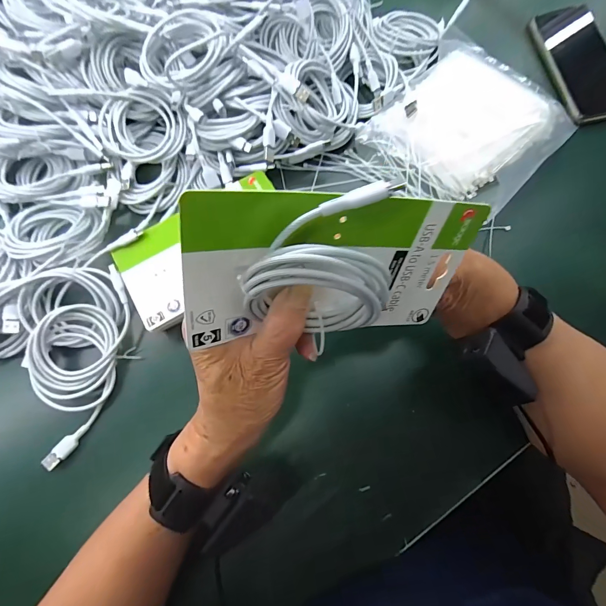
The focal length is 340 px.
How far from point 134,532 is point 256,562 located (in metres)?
0.133

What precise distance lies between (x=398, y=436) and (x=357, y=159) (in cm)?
30.6

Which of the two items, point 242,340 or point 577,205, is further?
point 577,205

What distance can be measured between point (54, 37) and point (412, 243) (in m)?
0.389

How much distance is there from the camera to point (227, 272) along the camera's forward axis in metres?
0.184

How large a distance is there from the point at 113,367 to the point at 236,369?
203mm

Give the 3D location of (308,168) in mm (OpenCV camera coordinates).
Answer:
(7, -157, 398)

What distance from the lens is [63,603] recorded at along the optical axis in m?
0.234

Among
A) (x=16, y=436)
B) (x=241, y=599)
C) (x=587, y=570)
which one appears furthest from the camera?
(x=16, y=436)

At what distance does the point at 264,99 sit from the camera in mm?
354

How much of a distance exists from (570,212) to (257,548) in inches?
22.45

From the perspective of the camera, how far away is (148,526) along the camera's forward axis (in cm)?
23.4

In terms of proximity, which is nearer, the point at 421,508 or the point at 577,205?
the point at 421,508

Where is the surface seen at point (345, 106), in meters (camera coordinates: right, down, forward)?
(0.049, -0.226, 0.393)

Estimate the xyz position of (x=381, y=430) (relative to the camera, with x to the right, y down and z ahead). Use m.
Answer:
(0.080, 0.130, 0.348)

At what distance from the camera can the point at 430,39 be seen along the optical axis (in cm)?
41.2

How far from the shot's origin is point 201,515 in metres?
0.249

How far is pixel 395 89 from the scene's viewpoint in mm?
387

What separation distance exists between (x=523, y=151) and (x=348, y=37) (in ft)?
0.750

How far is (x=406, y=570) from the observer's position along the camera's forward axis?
296mm

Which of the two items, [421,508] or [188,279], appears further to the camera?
[421,508]

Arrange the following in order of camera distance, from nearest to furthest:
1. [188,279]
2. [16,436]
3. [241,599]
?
[188,279]
[241,599]
[16,436]

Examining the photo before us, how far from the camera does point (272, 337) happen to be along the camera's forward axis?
0.676 ft
